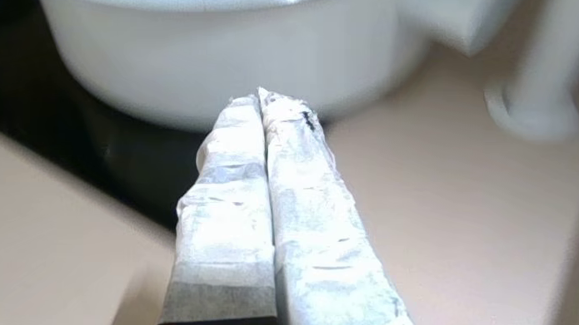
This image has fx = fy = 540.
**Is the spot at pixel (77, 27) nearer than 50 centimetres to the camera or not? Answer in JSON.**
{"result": true}

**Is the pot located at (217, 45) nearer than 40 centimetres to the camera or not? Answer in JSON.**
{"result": true}

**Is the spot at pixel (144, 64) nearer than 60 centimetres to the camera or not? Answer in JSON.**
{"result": true}

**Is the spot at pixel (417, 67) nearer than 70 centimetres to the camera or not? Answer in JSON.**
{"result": true}

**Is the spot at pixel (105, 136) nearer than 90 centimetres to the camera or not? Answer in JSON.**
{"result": true}

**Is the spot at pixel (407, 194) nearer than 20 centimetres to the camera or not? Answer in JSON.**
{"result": false}

